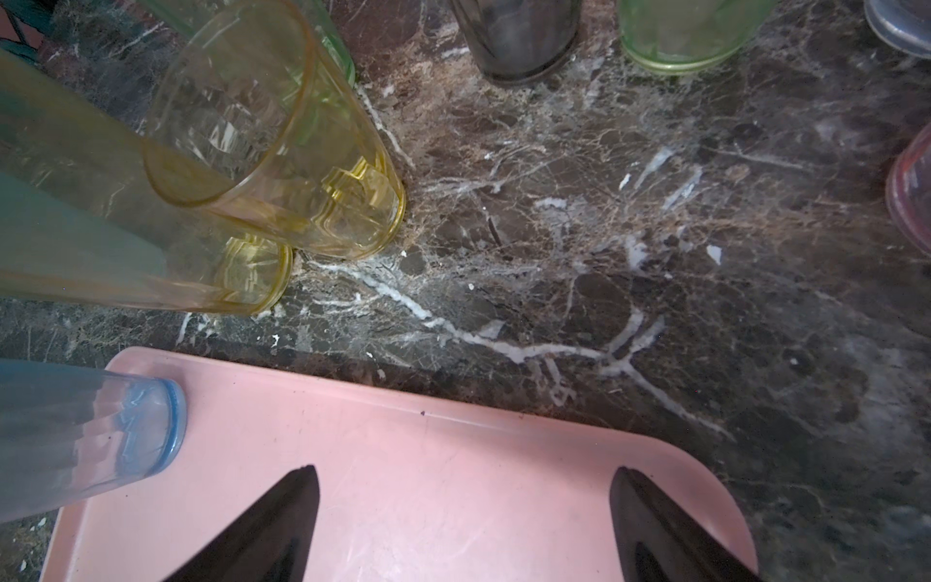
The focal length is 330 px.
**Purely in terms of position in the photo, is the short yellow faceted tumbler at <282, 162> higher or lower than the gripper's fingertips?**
higher

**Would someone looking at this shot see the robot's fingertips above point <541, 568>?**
yes

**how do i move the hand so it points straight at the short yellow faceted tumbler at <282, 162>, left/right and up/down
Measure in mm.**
left: 59; up: 77

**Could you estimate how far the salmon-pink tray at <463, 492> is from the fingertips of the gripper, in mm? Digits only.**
66

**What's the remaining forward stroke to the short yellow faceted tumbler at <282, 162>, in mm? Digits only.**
58

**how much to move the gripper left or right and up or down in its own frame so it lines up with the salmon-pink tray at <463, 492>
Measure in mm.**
right: 2; down: 55

